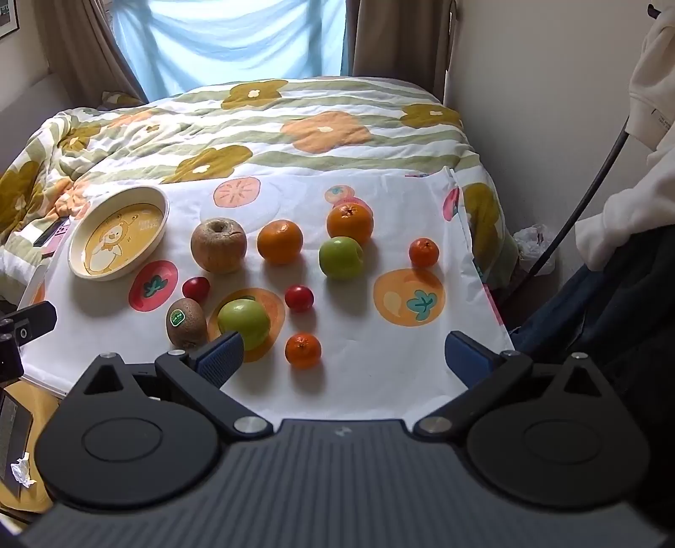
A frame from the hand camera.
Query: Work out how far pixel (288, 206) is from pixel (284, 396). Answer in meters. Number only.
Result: 0.283
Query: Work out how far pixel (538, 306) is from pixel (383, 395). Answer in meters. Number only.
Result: 0.794
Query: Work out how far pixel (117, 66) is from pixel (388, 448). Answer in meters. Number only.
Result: 2.020
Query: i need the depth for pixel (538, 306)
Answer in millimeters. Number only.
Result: 841
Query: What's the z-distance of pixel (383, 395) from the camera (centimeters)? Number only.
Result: 29.6
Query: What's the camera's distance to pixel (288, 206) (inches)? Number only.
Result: 18.6
